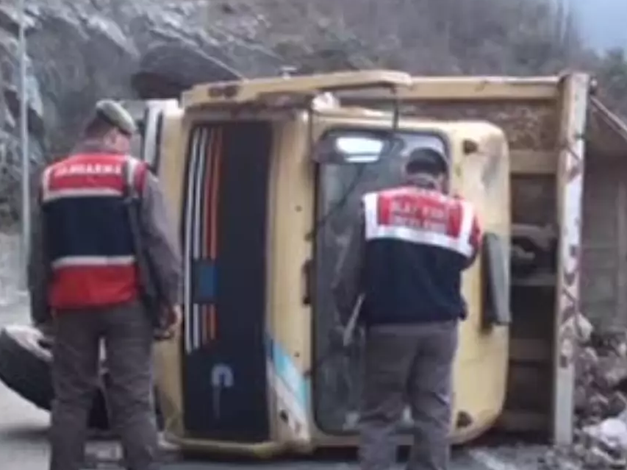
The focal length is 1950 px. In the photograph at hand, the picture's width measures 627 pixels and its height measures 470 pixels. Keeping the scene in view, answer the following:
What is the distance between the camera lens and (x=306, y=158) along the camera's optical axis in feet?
31.3

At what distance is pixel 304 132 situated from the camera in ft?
31.2

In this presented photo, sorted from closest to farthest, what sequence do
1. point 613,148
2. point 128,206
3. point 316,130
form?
point 128,206 → point 316,130 → point 613,148

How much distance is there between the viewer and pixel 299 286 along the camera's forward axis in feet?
31.2

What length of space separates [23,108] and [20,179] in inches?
98.0

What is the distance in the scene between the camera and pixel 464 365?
983cm

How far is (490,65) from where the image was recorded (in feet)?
221

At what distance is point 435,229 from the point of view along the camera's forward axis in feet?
26.2

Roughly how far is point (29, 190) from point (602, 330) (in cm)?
3271

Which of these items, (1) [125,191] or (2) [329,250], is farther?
(2) [329,250]

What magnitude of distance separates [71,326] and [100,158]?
0.67 metres

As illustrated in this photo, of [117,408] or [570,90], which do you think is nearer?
[117,408]

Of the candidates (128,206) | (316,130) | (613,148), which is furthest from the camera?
(613,148)

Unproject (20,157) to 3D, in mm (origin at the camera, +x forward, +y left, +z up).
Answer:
(45326, 6794, 1810)

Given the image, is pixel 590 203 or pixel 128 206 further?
pixel 590 203

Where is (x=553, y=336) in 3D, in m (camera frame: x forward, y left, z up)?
(10.47, -1.29, -0.55)

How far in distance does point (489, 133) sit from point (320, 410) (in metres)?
1.72

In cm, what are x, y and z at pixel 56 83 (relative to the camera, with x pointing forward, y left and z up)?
(5101, 673, 396)

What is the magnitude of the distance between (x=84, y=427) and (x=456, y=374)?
99.2 inches

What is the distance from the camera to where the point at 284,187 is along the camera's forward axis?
9.50 metres

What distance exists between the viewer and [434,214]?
8.01m

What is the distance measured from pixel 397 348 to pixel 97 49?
45.5 m

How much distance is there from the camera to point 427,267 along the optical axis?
8.00 m
